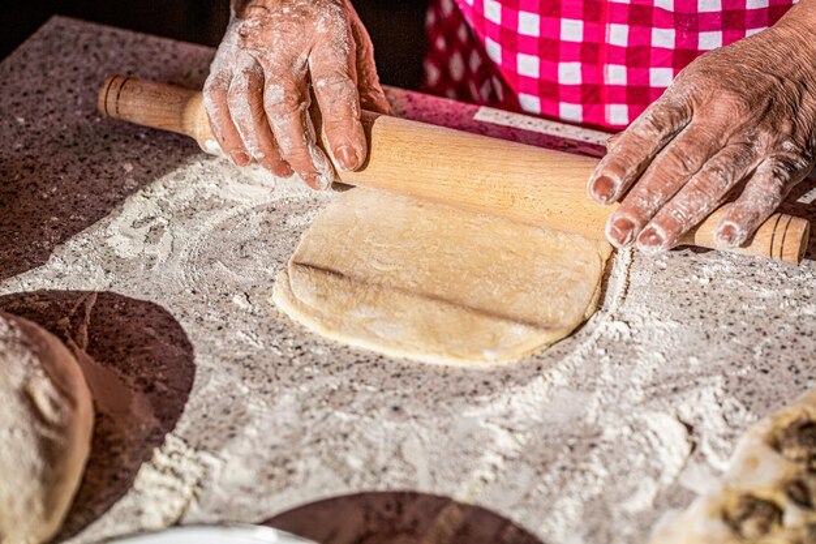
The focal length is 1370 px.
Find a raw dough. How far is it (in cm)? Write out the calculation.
Position in the image: (438, 281)
Edges: (284, 270), (597, 291)
Apparent size = √((597 - 284)² + (291 - 270)²) = 314 px
Physical size ≈ 17.5 cm
Depth = focal length × physical size / apparent size = 1370 × 17.5 / 314 = 76.4 cm
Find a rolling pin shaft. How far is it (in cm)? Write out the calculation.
Position in the image: (454, 170)
Edges: (99, 97), (803, 243)
Apparent size = √((803 - 99)² + (243 - 97)²) = 719 px
Physical size ≈ 41.1 cm
Depth = focal length × physical size / apparent size = 1370 × 41.1 / 719 = 78.3 cm
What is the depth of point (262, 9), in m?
0.887
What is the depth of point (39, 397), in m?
0.673
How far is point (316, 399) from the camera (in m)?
0.718
